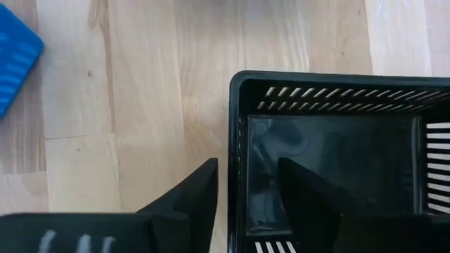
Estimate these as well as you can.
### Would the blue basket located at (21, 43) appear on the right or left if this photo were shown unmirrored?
left

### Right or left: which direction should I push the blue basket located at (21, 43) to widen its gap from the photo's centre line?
left

